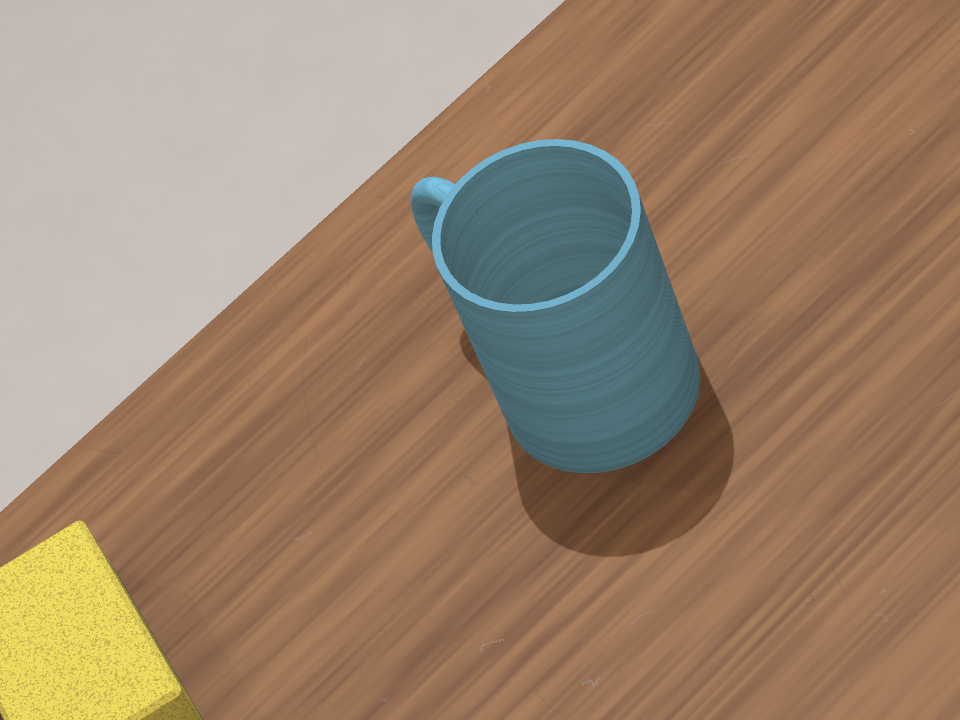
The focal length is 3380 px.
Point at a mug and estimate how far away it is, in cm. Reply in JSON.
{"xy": [584, 345], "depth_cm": 114.9}
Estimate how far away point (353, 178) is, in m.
2.402
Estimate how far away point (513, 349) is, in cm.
115.3
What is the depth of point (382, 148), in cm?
241.2
